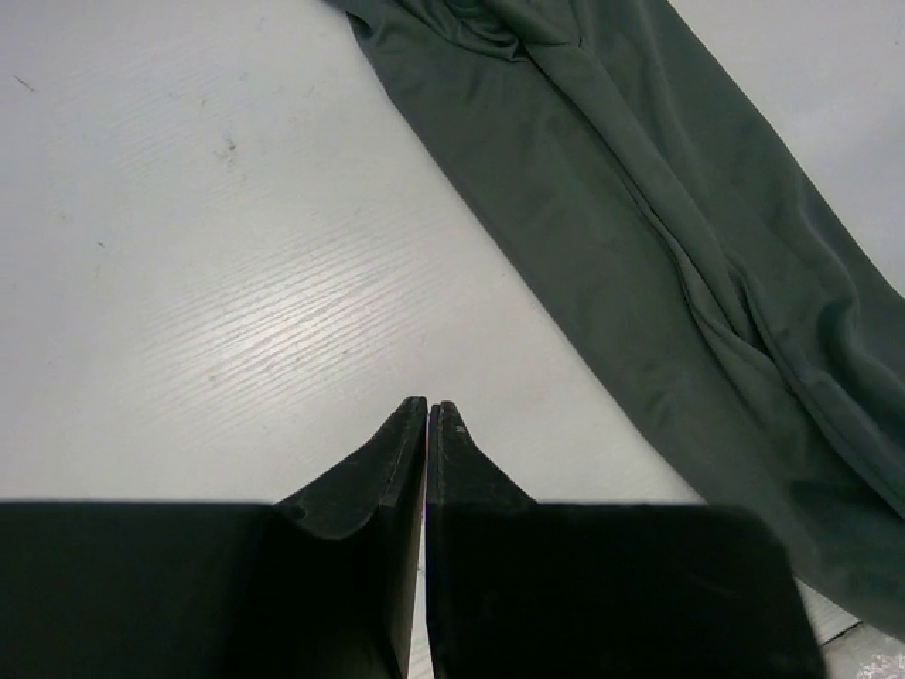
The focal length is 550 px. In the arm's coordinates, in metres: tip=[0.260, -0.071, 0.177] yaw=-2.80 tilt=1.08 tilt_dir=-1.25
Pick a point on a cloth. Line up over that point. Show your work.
Cloth: at (658, 218)
Where the gripper would land: (422, 435)
Error right in the image ≈ 0.138 m
Error up in the image ≈ 0.128 m
Image right, in the arm's axes = (cos(yaw), sin(yaw)) = (cos(-2.80), sin(-2.80)) = (-0.942, -0.335)
Image up, in the arm's axes = (-sin(yaw), cos(yaw)) = (0.335, -0.942)
Move = error right × image right + error up × image up = 0.138 × (-0.942, -0.335) + 0.128 × (0.335, -0.942) = (-0.087, -0.167) m
New position = tip + move = (0.260, -0.071) + (-0.087, -0.167) = (0.173, -0.238) m
Length of the move = √((-0.087)² + (-0.167)²) = 0.188 m
Lined up before the move (within 0.02 m)? 0.188 ≥ 0.02, so no
